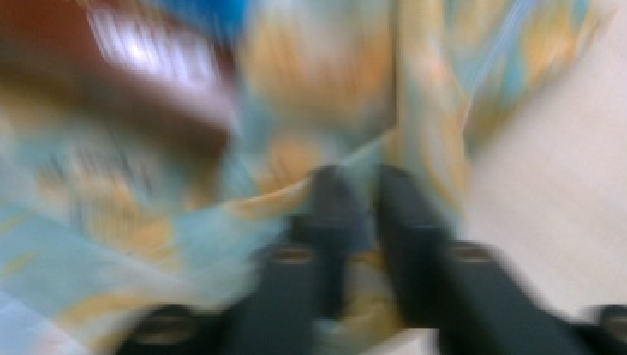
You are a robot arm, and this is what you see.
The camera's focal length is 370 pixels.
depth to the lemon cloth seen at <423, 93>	13 cm
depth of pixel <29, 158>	15 cm
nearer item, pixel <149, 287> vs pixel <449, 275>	Pixel <449, 275>
